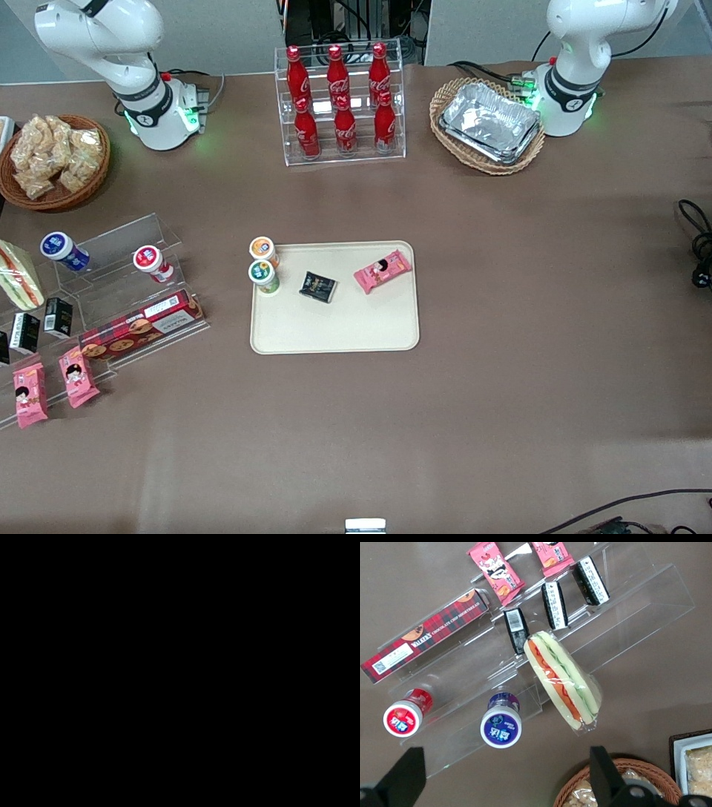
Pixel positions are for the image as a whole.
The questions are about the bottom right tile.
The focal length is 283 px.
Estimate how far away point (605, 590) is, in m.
0.430
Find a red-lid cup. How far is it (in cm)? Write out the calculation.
Location: (402, 717)
Edge pixels: (389, 732), (429, 693)
Apparent span = sqrt((429 - 389)^2 + (732 - 693)^2) = 56 px
Actual span: about 9.2 cm
Distance = focal length * actual span / apparent span = 283 * 9.2 / 56 = 46.5 cm
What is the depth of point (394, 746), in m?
0.618
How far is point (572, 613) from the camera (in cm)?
55.2
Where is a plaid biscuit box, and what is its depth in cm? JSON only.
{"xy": [425, 633], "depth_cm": 46.3}
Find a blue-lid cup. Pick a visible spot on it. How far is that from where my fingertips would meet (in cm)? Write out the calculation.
Where the fingertips would meet: pixel (509, 749), depth: about 15.5 cm
Blue-lid cup: pixel (502, 726), depth: about 36.7 cm
Forward = object depth - fingertip depth = 36.7 - 15.5 = 21.2 cm
Right of the fingertips: about -2.3 cm
Down from the fingertips: about 4.3 cm
Distance = sqrt(forward^2 + right^2 + down^2) = sqrt(21.2^2 + (-2.3)^2 + 4.3^2) = 21.8 cm
